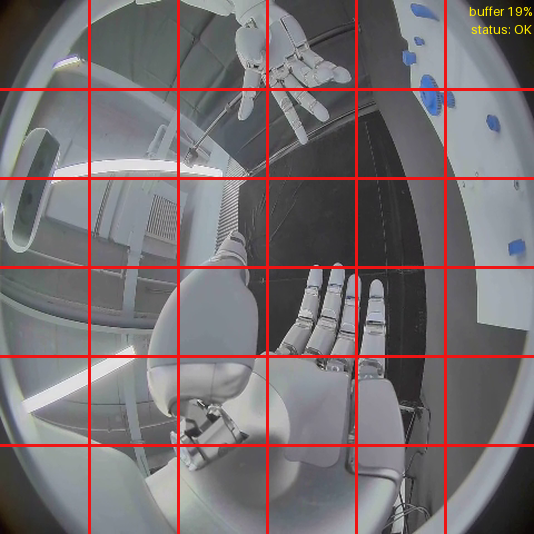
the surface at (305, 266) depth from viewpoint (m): 0.92
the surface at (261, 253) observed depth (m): 1.22
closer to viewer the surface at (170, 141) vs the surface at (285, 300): surface at (285, 300)
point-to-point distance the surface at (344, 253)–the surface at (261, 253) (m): 0.67
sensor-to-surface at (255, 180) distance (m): 1.34
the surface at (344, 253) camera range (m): 0.74
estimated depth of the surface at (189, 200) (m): 2.20
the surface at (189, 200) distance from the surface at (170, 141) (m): 0.83
